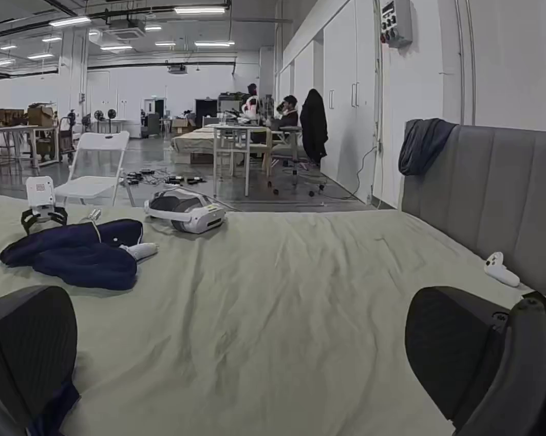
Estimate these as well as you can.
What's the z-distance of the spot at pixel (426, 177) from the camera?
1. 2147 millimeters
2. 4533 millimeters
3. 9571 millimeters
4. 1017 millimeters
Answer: 4
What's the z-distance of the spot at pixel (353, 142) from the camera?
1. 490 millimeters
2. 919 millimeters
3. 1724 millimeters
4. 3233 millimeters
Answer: 4
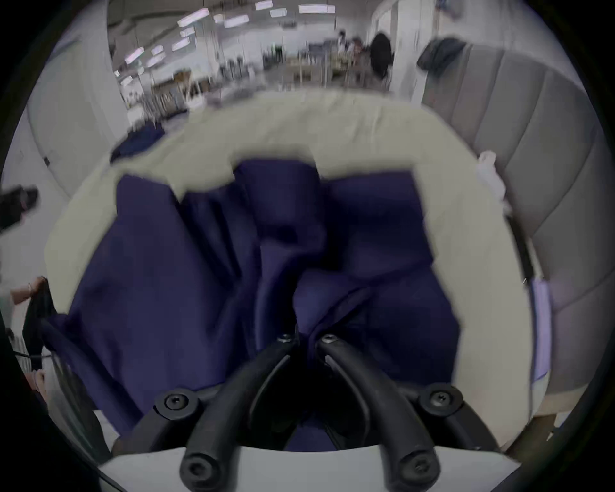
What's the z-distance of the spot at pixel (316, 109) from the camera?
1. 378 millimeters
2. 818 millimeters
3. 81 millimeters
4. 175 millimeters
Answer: 1
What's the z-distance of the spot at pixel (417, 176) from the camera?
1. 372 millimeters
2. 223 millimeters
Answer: 2
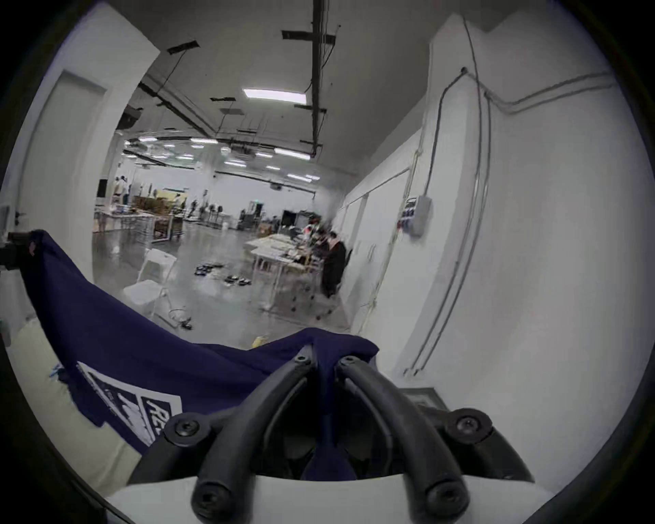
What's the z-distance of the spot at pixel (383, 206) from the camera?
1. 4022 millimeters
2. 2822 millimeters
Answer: 2
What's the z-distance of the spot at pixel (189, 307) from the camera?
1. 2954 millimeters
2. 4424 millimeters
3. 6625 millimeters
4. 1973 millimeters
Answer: 4
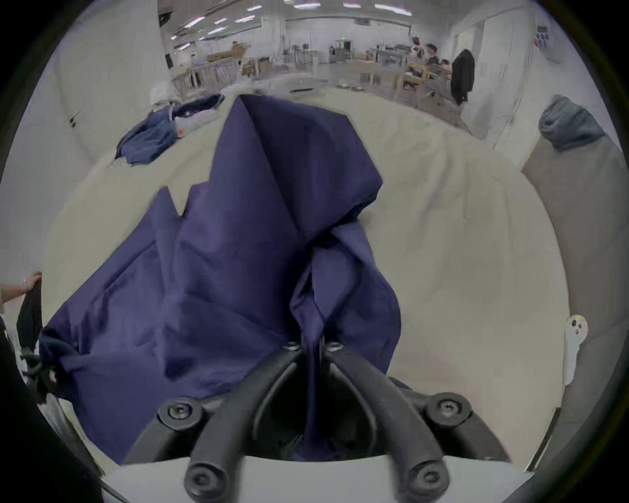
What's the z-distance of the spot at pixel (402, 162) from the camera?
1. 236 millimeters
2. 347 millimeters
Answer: 1
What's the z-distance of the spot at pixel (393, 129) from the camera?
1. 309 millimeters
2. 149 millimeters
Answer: 1
